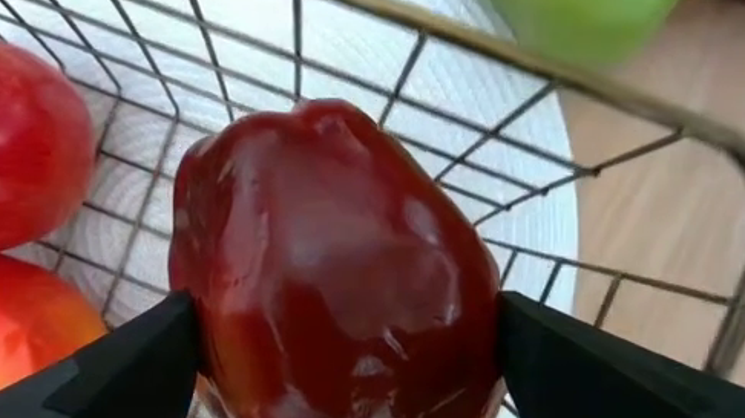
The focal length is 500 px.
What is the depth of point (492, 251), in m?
0.22
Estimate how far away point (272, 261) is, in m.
0.08
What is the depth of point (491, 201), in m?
0.22
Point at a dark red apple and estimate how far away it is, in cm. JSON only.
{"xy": [334, 290], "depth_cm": 8.3}
